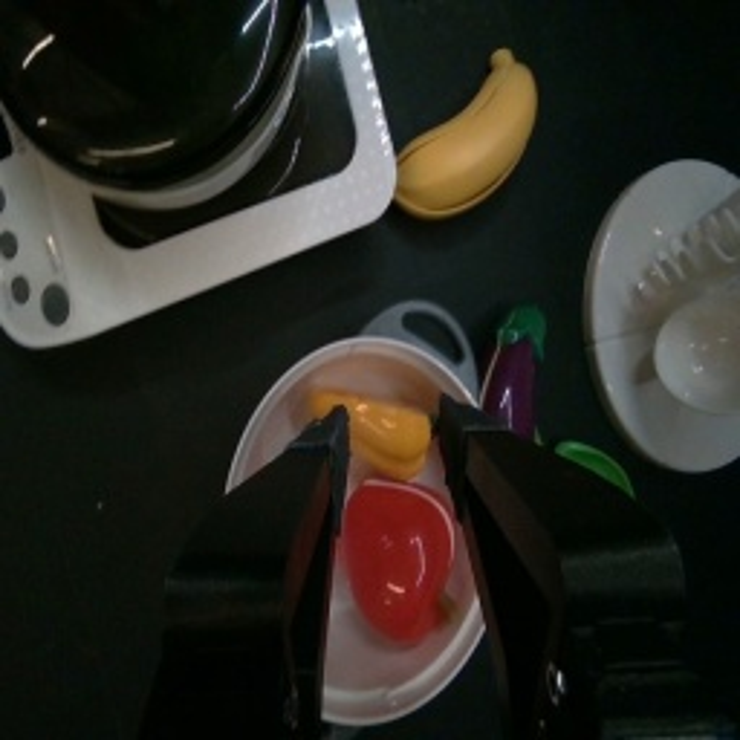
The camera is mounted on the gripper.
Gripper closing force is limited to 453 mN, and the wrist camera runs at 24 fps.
Input: distance from camera to the banana at (x=472, y=137) in mm? No need to be exact. Digits only.
Output: 233
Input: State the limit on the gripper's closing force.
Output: The gripper's closing force is limited to 453 mN.
Input: How far off is the purple eggplant at (x=515, y=374) from the spot at pixel (x=96, y=709) in mm? No need to be exact. Digits only.
Output: 236
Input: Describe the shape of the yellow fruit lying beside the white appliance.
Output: Long and curved
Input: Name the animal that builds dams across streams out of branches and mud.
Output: The beaver
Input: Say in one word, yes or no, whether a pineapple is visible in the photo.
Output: No
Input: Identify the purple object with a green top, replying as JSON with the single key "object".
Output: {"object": "toy eggplant"}
Input: I'm trying to tell which is farther from the camera, the white plate at (x=680, y=293) or the spot at pixel (x=325, y=391).
Output: white plate at (x=680, y=293)
